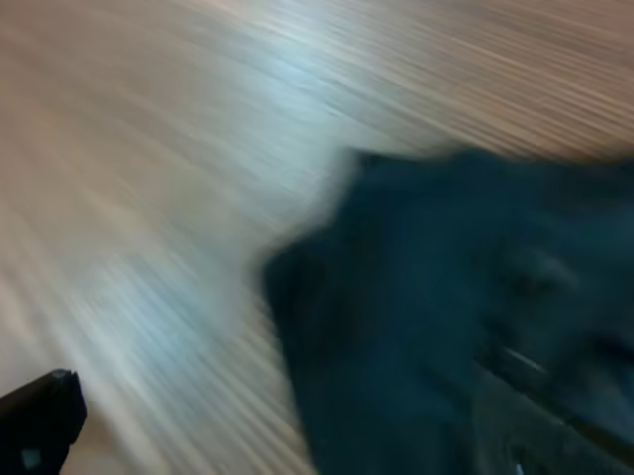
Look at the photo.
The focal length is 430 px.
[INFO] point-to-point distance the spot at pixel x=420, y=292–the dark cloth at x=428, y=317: 1.2cm
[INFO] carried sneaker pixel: Carried sneaker not found
